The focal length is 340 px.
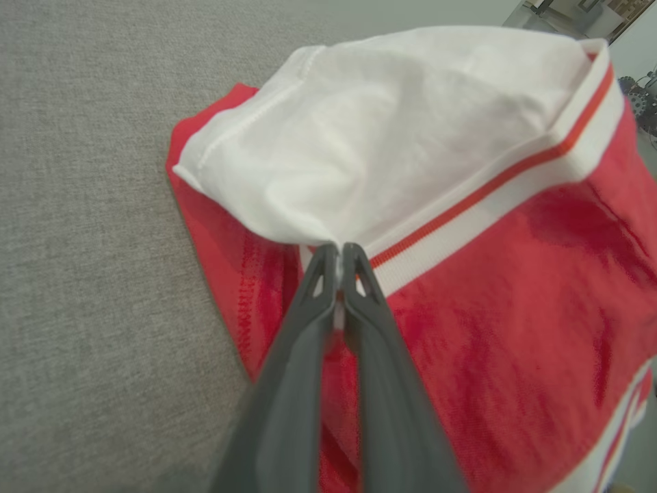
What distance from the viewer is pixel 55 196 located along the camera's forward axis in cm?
12.0

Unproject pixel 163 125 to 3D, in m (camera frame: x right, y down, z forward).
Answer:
(-0.079, -0.058, 0.157)

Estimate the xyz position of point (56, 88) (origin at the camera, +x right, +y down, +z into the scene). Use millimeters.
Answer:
(-122, -71, 143)

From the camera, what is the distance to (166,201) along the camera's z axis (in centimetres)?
13.8

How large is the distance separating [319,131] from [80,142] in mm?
100

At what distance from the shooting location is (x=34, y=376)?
0.095m

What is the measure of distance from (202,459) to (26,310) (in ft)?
0.234

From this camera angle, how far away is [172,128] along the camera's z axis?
158 mm

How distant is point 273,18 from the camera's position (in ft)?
0.872

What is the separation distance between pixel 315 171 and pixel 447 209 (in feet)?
0.156

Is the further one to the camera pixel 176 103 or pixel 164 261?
pixel 176 103

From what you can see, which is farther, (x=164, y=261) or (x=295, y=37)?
(x=295, y=37)

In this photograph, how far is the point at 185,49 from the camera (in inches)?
7.60

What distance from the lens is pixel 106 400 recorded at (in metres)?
0.100

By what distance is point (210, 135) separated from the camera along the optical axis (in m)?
0.127

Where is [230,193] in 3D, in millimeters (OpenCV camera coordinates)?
(-34, -19, 117)

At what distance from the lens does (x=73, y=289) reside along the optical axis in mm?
109

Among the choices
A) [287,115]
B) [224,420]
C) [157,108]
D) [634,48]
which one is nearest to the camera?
[224,420]

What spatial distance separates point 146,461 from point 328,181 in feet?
0.341

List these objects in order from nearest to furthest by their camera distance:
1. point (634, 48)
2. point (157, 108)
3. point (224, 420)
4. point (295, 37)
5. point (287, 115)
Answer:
point (224, 420)
point (287, 115)
point (157, 108)
point (295, 37)
point (634, 48)

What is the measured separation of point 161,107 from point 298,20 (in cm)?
18.8

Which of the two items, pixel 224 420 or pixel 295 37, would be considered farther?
pixel 295 37

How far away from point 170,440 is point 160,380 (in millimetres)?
18
